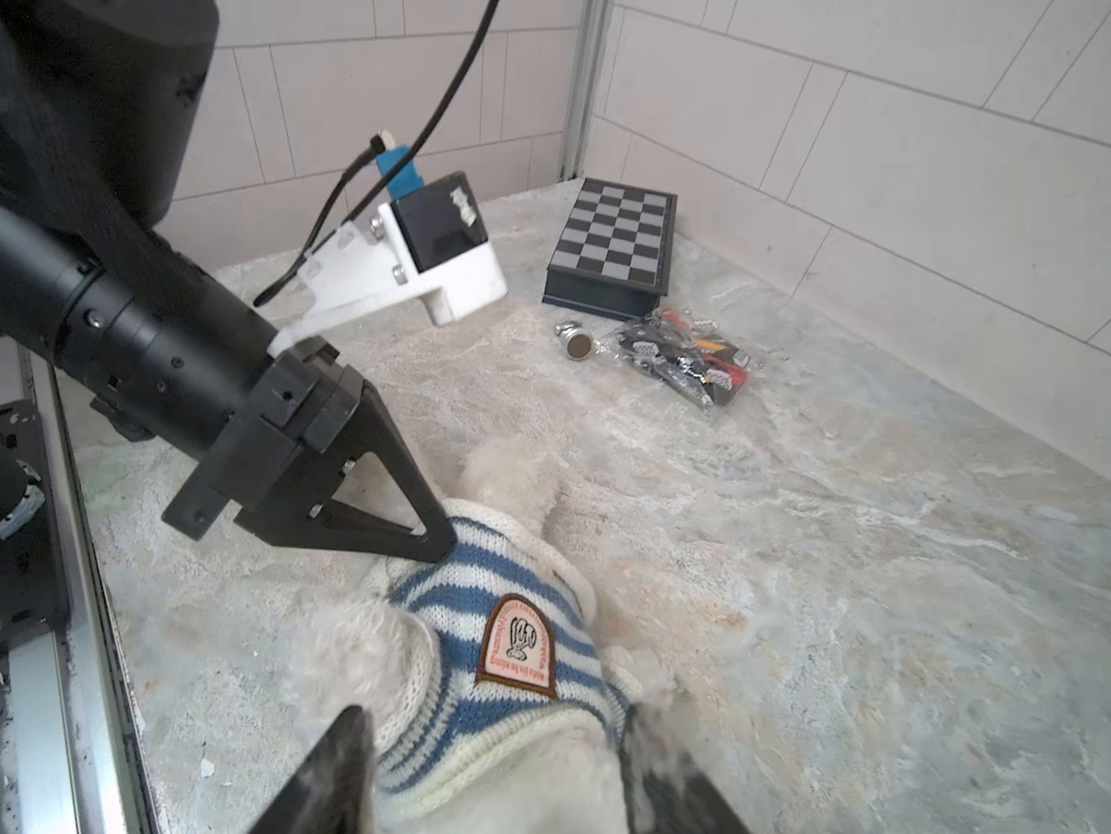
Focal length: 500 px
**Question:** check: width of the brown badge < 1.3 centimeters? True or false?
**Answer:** False

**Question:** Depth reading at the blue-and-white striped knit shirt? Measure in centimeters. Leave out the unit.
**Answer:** 17.6

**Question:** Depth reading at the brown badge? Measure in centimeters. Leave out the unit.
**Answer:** 19.4

